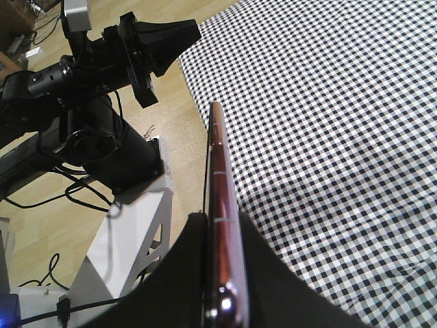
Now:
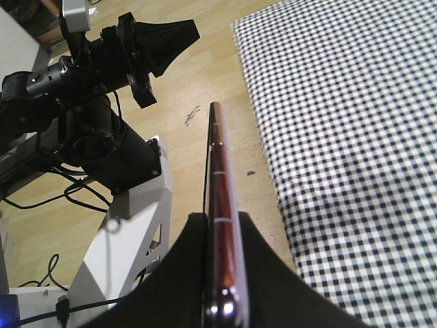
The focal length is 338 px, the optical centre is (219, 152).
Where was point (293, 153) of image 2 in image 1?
[237, 142]
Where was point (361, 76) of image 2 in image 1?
[285, 69]
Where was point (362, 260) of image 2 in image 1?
[306, 219]
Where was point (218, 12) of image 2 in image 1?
hidden
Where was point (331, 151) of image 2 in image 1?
[268, 134]
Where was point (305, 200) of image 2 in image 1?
[252, 180]
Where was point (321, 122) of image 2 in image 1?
[257, 112]
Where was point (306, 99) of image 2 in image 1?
[242, 95]
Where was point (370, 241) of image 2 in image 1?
[310, 202]
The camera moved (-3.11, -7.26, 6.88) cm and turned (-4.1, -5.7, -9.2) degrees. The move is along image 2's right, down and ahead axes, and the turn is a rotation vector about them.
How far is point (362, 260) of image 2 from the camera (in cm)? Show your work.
Same point in image 1: (306, 219)
Lens distortion: small
Without the rotation = (306, 219) rotated by (4.1, 5.7, 9.2) degrees = (331, 212)
Disparity in y = 212 - 260 = -48 px
Pixels from centre = 212 - 152 = 60 px
Depth = (focal length · move down - pixels from centre · move ahead) / disparity = (338 · (-7.26) - 60 · 6.88) / (-48) = (-2453.88 - 412.8) / (-48) = -2866.68 / (-48) = 59.7 cm
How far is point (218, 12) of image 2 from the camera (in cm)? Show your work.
Same point in image 1: hidden, so can't triangulate
Depth ≈ 213.6 cm
